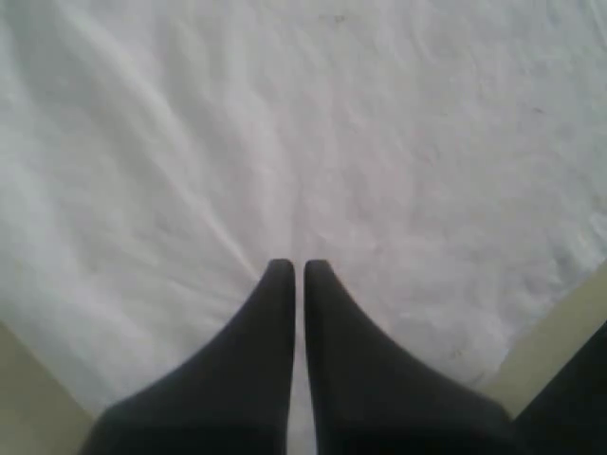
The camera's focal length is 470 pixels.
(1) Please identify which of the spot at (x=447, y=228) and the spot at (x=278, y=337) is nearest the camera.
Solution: The spot at (x=278, y=337)
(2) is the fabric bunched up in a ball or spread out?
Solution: spread out, lightly wrinkled
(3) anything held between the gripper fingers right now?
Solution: No, the fingers don't appear to be holding anything.
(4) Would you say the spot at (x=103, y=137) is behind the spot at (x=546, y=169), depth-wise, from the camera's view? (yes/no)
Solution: No
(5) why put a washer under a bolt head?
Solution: It spreads the clamping load and protects the surface underneath.
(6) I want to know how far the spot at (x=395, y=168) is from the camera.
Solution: 0.241 m
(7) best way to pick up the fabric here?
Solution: Pinch a fold or an edge gently and lift slowly so it doesn't snag or slip.
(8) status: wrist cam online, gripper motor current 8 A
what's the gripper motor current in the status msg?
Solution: The gripper motor current is 8 A.
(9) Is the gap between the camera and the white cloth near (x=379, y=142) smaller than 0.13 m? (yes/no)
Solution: No
